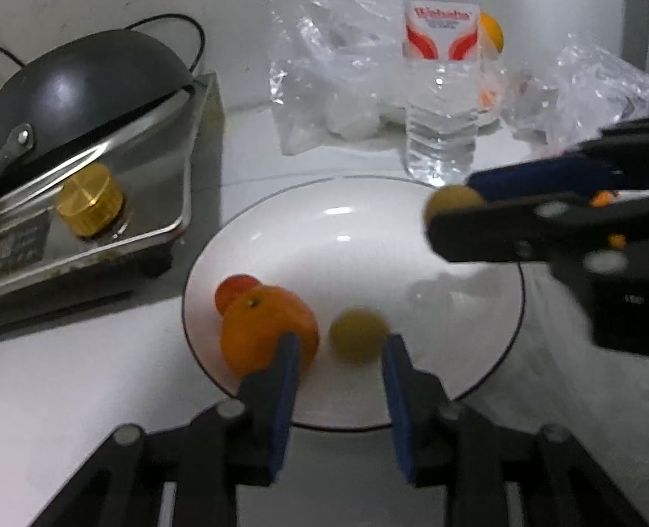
**Work out how far pixel (x=432, y=124) is from pixel (x=583, y=239). Give it in cm. A rough figure will do. Digits only.**
22

**quick q: pixel (x=495, y=211) under 4 centimeters from the cam? Return a boolean.**
false

**Please verify whether the lens is less than 40 centimeters from pixel (x=398, y=79). Return a boolean.**
true

**How distant is pixel (x=495, y=211) from pixel (x=398, y=79) (cm)? A rough figure will do. Digits only.**
24

**Pixel (x=428, y=380) closer than 23 centimeters to the lens? Return a boolean.**
true

**From this vantage point, how far off is pixel (x=432, y=124) (cm)? A rough figure will do. Digits only.**
25

